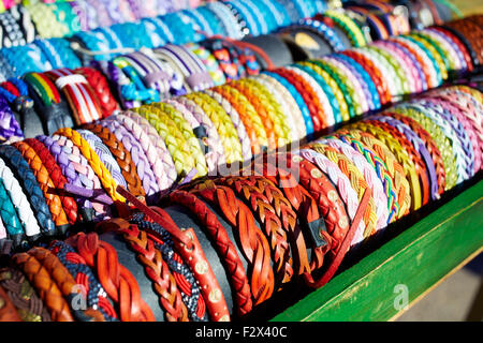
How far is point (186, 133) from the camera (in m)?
0.402
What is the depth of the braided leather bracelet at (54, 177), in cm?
36.2
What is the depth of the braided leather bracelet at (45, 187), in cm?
35.9
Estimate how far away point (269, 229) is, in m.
0.332
